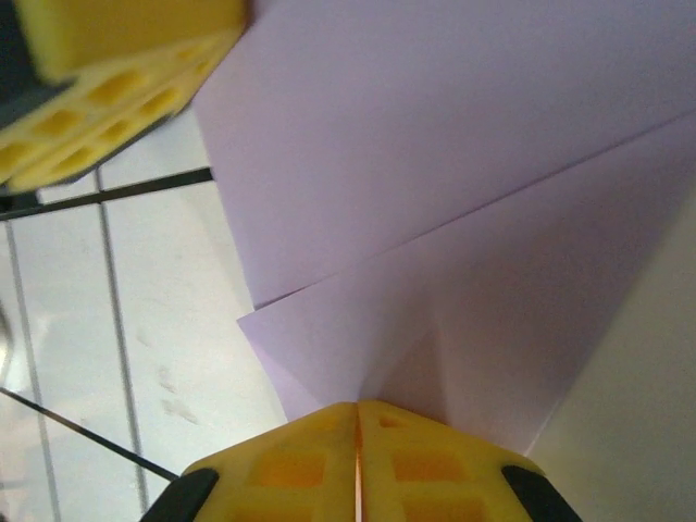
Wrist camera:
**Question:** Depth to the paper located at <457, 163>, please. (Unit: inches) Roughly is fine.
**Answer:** Roughly 3 inches from the viewpoint.

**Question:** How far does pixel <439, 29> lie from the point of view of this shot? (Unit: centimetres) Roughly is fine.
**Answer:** Close to 7 centimetres.

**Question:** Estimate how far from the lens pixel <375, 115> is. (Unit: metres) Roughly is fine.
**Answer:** Estimated at 0.08 metres.

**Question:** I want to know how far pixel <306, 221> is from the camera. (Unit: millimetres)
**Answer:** That's 97 millimetres.

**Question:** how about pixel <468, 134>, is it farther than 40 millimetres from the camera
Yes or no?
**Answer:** yes

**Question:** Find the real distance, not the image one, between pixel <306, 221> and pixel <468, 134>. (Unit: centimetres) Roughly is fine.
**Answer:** Somewhere around 4 centimetres.

